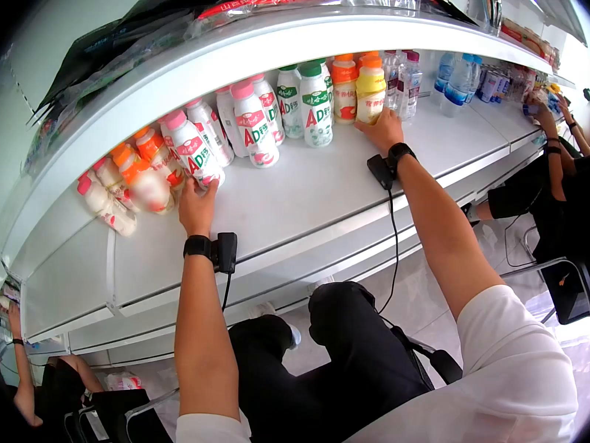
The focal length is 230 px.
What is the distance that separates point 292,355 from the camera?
3.025ft

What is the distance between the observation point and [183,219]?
1.389 feet

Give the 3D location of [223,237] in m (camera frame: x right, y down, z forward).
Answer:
(-0.124, 0.028, 0.381)

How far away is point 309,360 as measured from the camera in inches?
35.52

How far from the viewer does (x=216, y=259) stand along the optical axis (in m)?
0.369

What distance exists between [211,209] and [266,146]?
16.4cm

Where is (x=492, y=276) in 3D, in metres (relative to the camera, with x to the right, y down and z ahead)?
(0.231, 0.067, 0.186)

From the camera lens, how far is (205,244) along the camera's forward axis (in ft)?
1.187

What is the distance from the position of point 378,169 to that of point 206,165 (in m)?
0.346

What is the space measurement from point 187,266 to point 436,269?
378 millimetres

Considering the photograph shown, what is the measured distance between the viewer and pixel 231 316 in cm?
63.7

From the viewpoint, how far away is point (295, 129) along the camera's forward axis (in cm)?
50.1

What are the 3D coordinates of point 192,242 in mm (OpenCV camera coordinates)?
(-174, 35, 356)

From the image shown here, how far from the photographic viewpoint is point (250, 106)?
365mm

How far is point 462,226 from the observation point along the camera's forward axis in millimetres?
245

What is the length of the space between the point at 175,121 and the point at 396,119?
0.465m
